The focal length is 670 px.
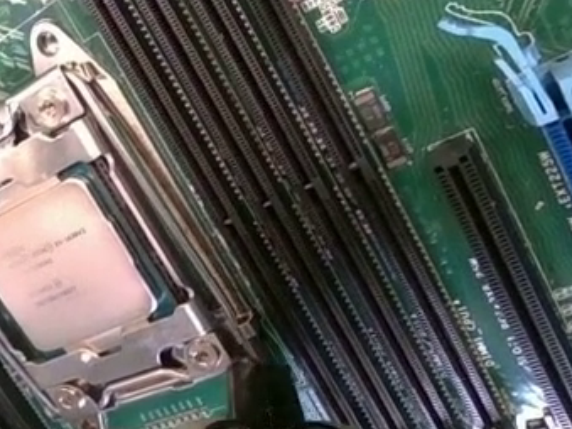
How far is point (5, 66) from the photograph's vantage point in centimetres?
15.0

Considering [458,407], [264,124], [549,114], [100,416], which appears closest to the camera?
[549,114]

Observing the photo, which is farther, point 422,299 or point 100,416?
point 100,416

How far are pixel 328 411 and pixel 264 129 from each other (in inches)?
2.84

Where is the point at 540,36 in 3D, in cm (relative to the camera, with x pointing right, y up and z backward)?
(4.6, 3.2, -12.6)

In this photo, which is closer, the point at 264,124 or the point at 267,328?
the point at 264,124

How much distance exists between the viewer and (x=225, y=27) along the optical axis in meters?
0.13

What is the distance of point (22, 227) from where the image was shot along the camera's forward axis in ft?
0.52

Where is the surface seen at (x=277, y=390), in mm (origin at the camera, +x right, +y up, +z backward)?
(-2, -37, -140)

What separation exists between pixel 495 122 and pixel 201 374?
92mm

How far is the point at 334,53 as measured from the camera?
134 millimetres

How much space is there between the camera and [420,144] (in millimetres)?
138

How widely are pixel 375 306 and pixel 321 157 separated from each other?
36 mm

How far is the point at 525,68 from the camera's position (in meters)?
0.11

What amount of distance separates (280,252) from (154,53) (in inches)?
2.04

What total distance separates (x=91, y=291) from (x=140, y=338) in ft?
0.06

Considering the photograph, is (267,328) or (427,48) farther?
(267,328)

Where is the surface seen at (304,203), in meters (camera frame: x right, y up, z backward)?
(0.004, 0.002, -0.143)

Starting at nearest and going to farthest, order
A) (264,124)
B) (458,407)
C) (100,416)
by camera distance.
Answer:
1. (264,124)
2. (458,407)
3. (100,416)

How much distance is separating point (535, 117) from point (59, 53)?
0.324 feet

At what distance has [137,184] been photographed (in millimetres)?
150

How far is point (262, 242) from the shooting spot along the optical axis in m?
0.15

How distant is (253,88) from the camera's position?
13.5 cm
